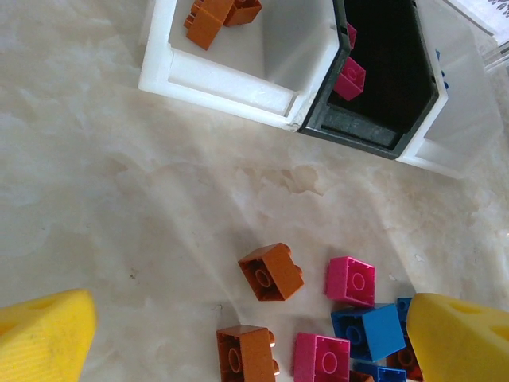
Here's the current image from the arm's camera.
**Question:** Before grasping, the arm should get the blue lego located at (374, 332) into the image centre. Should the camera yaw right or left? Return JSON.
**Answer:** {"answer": "right"}

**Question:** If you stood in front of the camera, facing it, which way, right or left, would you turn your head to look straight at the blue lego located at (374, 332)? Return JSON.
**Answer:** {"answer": "left"}

